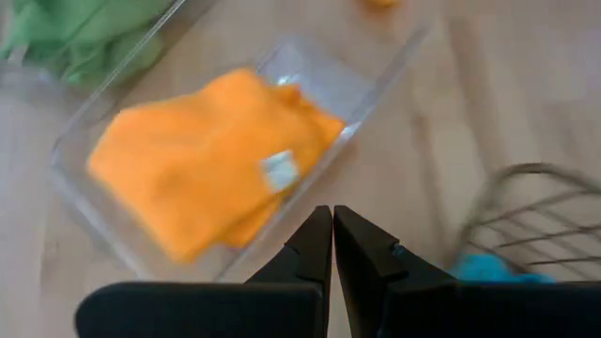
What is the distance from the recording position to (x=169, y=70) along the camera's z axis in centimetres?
33.6

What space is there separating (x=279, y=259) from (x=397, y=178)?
0.227 meters

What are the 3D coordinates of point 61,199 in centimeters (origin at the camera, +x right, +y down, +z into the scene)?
(-25.4, 2.9, 31.7)

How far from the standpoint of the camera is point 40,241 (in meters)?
0.309

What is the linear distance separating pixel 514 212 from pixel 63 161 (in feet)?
1.470

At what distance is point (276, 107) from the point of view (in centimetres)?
23.2

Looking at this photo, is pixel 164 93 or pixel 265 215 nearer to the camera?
pixel 265 215

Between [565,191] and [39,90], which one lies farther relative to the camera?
[39,90]

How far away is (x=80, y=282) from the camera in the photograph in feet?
0.962

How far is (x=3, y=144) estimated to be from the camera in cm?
34.2

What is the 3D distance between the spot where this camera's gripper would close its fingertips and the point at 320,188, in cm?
17.3

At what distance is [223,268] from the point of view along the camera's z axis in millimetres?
278

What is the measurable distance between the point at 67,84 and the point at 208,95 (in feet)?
0.770

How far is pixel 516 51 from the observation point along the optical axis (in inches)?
11.17

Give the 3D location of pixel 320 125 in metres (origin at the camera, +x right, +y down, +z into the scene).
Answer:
(0.015, -0.039, 0.252)

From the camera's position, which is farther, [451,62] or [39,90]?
[39,90]

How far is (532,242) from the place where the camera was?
248 mm

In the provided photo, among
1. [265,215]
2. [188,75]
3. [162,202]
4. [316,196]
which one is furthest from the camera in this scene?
[188,75]

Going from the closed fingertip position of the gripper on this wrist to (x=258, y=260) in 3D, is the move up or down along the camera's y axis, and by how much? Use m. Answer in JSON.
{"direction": "down", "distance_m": 0.061}

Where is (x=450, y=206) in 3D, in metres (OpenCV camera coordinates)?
(0.128, 0.029, 0.263)

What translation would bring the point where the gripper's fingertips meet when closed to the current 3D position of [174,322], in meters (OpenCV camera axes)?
(-0.025, -0.001, -0.074)

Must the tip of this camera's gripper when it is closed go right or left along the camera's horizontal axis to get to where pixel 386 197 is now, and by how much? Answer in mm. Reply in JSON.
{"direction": "right", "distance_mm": 65}

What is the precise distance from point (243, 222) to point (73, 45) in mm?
256

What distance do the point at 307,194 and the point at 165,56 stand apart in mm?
226

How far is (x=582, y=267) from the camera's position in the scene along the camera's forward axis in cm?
23.9

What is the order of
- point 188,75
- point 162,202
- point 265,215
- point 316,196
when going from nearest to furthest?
point 162,202, point 265,215, point 316,196, point 188,75

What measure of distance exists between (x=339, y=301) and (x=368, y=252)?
0.208 metres
